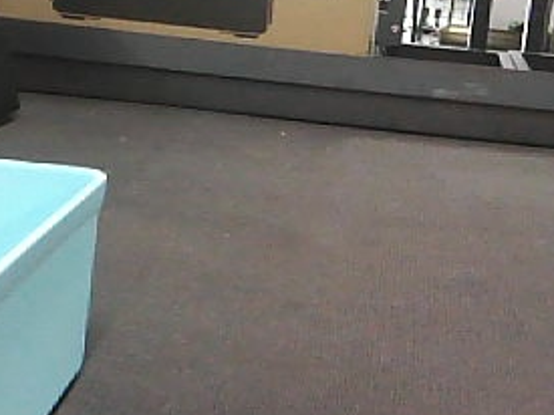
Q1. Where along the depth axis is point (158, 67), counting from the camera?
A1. Roughly 1111 mm from the viewpoint.

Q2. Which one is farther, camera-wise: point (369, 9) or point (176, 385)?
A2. Point (369, 9) is further.

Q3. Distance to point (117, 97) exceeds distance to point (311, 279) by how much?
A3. It's 464 mm farther away.

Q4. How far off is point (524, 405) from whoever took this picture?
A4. The depth is 512 mm.

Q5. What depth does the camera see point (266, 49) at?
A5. I'd say 1089 mm.

